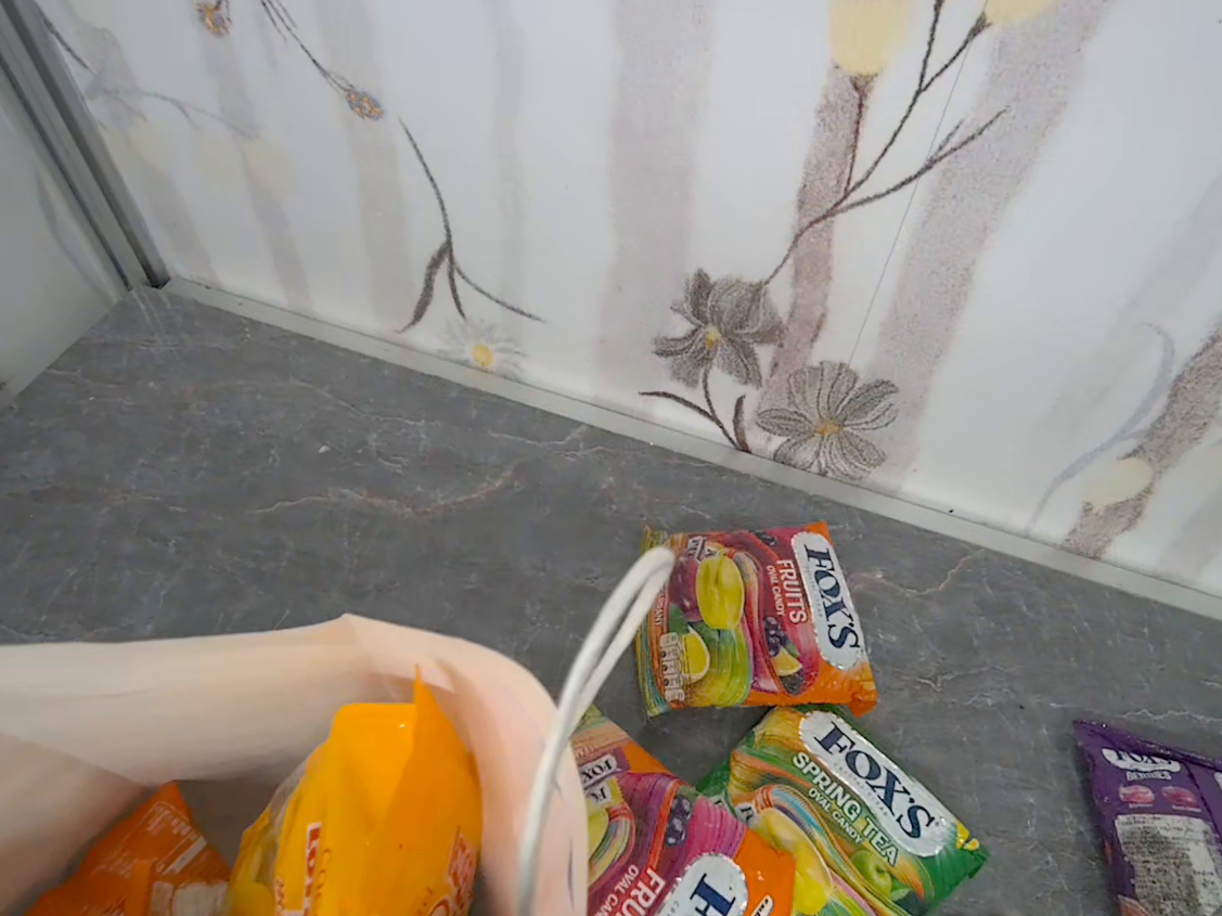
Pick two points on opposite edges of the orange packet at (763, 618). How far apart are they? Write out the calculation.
True span ~ 13.3 cm
Opposite edges: (645, 619), (859, 618)
Span in the image = sqrt((859 - 645)**2 + (619 - 618)**2) = 214 px
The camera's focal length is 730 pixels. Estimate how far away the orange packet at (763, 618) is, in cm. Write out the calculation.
Distance = focal length * true span / span in the image = 730 * 13.3 / 214 = 45.4 cm
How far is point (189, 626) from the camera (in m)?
0.459
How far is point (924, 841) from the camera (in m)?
0.404
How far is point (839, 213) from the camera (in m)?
0.442
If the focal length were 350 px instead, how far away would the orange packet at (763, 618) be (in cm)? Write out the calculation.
Distance = focal length * true span / span in the image = 350 * 13.3 / 214 = 21.8 cm
